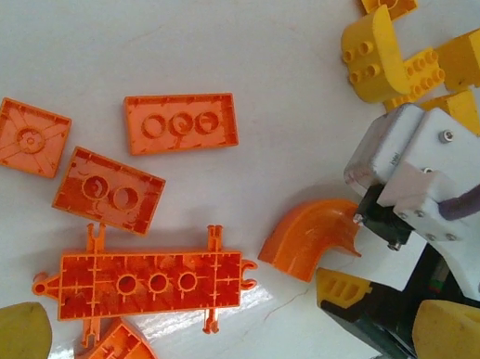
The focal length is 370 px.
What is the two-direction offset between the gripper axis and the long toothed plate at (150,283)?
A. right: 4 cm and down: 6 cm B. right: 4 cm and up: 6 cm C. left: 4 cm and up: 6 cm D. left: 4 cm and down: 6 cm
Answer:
D
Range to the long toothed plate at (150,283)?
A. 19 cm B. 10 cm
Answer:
A
